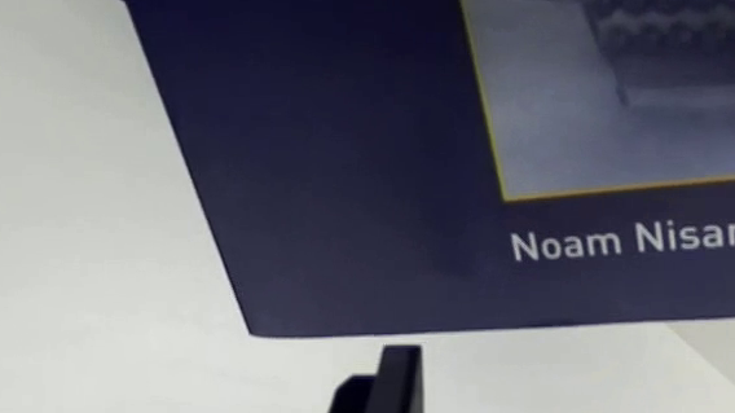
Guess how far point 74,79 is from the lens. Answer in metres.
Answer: approx. 0.253 m
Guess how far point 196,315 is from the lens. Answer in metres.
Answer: approx. 0.273 m
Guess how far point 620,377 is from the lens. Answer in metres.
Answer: approx. 0.224 m
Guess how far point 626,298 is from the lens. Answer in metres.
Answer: approx. 0.160 m
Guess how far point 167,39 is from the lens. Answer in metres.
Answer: approx. 0.174 m
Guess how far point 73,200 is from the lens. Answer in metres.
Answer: approx. 0.272 m
